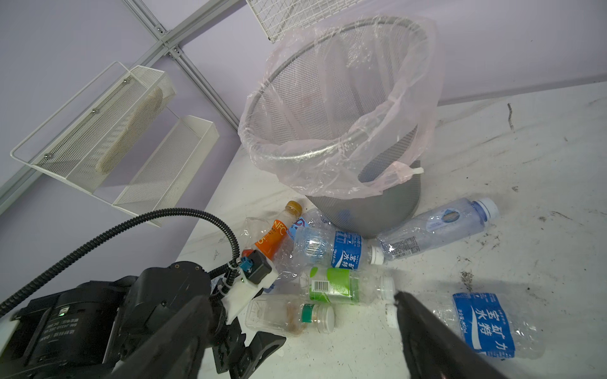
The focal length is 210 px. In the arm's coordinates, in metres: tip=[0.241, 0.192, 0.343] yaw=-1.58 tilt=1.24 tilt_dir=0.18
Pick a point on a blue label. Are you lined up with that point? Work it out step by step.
Blue label: pixel (485, 327)
Spot straight below the gripper: (406, 357)
Offset right in the picture ~ 0.104 m
Offset up in the picture ~ 0.020 m
Picture right, in the arm's axes = (cos(yaw), sin(yaw)) = (cos(-1.58), sin(-1.58)) = (-0.009, -1.000)
Picture up, in the arm's axes = (-sin(yaw), cos(yaw)) = (1.000, -0.009)
Move = offset right * picture right + offset up * picture up = 0.104 * (-0.009, -1.000) + 0.020 * (1.000, -0.009) = (0.019, -0.104) m
New position = tip + move = (0.241, 0.192) + (0.019, -0.104) = (0.260, 0.088) m
Length of the move = sqrt(0.019**2 + (-0.104)**2) = 0.106 m
Lined up (within 0.02 m)? 0.106 >= 0.02, so no
